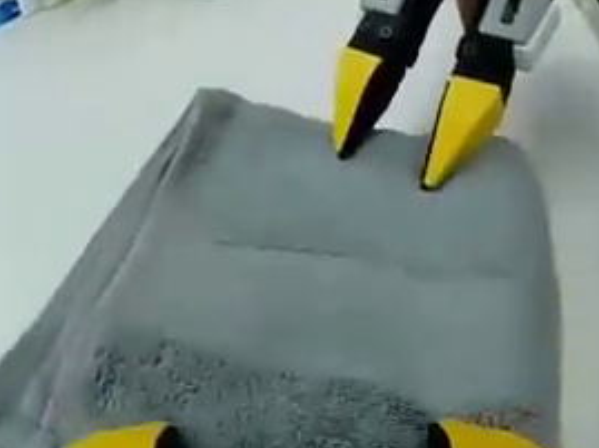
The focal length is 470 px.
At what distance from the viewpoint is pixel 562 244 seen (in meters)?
0.190

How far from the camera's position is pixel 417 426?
115 mm

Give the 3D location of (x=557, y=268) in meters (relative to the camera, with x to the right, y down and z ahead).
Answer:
(0.110, 0.020, 0.181)

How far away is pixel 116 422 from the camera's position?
11.7cm

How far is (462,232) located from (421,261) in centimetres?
2.1

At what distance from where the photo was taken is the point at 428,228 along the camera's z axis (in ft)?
0.559

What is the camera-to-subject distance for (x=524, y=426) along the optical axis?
119 mm

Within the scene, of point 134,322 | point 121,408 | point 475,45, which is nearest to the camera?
point 121,408

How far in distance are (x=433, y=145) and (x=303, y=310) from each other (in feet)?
0.270

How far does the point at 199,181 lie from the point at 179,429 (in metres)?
0.105

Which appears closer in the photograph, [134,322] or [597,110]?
[134,322]

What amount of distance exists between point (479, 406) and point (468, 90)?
11.5cm

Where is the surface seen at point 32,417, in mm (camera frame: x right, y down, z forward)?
(-84, 61, 122)

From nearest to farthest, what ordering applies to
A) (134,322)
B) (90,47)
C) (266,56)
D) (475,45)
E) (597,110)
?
(134,322), (475,45), (597,110), (266,56), (90,47)

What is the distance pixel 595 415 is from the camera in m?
0.133

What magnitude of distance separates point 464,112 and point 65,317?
0.165 meters

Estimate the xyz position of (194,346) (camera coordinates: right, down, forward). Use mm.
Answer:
(-31, 35, 132)

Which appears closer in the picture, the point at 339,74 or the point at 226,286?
the point at 226,286

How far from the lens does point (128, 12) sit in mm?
517

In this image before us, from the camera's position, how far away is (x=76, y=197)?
0.259 meters

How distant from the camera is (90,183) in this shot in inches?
10.49

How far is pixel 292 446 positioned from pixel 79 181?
0.222 metres
